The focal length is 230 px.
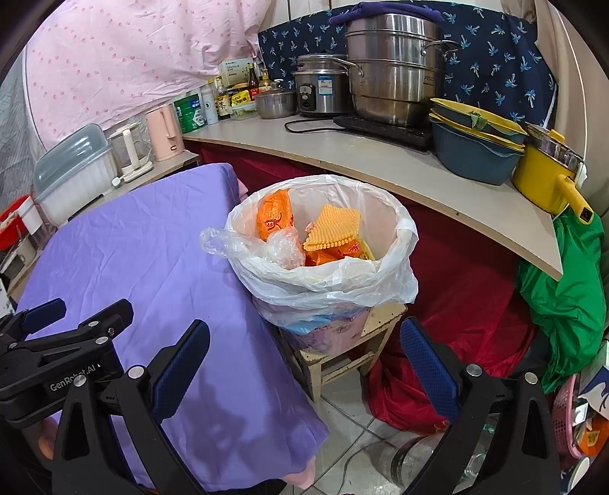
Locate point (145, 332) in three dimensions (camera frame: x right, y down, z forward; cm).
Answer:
(-19.7, 9.4, 22.9)

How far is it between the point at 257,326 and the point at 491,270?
0.445 m

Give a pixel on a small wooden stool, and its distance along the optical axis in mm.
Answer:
(313,376), 510 mm

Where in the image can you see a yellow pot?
(548, 179)

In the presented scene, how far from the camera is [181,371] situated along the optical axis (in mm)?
77

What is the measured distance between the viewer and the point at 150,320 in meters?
0.242

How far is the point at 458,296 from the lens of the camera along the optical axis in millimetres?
459

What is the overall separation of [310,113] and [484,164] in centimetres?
63.0

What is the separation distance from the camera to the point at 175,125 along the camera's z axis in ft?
2.537

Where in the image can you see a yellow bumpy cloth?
(335, 227)

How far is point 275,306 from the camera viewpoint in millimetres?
282

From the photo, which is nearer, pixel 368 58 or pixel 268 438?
pixel 268 438

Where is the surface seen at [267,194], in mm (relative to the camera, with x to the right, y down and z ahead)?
(-66, -104, 384)

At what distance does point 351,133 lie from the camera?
59.2 cm

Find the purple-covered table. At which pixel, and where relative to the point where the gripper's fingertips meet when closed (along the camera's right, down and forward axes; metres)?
[152, 251], offset (-0.259, -0.043, 0.208)

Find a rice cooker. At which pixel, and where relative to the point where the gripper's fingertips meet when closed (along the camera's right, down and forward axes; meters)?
(320, 91), offset (0.048, -0.603, 0.542)

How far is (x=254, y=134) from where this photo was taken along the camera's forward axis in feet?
2.182

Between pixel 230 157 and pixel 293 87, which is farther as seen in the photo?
pixel 293 87

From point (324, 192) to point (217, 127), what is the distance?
2.486 feet

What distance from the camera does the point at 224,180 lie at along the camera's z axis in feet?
1.696

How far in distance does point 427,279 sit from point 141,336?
1.872 ft

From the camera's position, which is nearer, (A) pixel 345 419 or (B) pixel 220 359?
(B) pixel 220 359

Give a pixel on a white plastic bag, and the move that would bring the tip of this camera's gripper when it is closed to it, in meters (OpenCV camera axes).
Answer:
(335, 282), offset (0.028, -0.010, 0.104)
